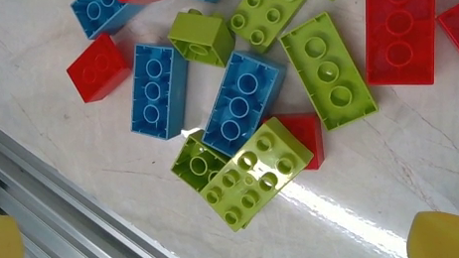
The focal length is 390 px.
If a vertical crop line were drawn between the lime green brick near x=256, y=173 and the long red brick near x=401, y=19, which side, right or left, should you keep to retain the lime green brick near x=256, y=173? Format: JSON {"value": "left"}
To touch the long red brick near x=401, y=19 and then the lime green brick near x=256, y=173, should the gripper travel to the left or right? Format: JSON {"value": "left"}
